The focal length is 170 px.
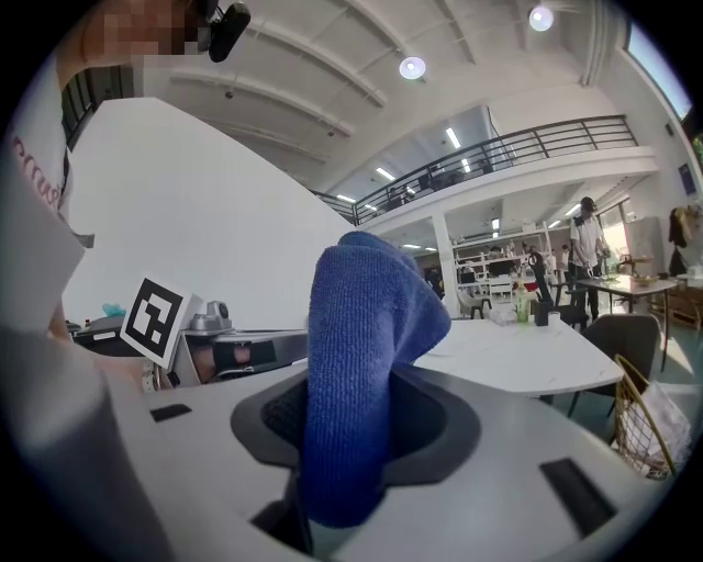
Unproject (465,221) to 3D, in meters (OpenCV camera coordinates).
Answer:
(3.198, -1.735, 4.130)

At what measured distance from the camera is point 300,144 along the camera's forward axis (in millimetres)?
4813

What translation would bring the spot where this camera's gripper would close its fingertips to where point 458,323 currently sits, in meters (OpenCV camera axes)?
(0.649, 0.209, 0.805)

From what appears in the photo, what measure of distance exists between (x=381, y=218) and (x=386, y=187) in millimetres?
1012

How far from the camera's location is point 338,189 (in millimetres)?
6721

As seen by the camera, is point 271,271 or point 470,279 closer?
point 271,271

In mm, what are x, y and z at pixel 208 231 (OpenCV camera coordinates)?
(-1353, -462, 1200)

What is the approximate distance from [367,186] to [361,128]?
2.583m

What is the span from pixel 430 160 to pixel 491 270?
5103mm

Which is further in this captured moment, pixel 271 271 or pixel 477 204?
pixel 477 204

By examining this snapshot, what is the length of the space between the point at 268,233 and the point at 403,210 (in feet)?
10.593

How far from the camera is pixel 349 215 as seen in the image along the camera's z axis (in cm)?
505.2

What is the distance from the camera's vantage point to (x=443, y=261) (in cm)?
330.5

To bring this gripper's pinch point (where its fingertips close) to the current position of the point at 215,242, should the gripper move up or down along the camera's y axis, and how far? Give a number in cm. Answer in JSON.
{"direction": "up", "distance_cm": 41.5}

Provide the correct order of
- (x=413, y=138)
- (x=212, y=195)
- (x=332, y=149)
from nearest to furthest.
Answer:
(x=212, y=195), (x=413, y=138), (x=332, y=149)

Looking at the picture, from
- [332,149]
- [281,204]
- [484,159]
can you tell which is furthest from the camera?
[332,149]

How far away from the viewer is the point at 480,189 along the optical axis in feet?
8.470

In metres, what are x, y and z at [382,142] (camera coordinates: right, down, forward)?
(0.838, -4.156, 4.062)

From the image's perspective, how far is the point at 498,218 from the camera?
3470 millimetres

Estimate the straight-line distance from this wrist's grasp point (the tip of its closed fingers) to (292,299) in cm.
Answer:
183.5

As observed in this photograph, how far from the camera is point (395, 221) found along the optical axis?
4017 millimetres

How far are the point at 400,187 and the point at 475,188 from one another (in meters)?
2.042

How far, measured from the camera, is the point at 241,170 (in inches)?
56.63

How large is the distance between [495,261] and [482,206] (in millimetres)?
1637

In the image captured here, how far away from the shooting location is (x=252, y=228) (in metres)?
1.524

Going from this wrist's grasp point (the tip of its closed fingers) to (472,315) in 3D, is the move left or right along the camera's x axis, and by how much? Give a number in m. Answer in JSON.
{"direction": "right", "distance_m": 1.381}
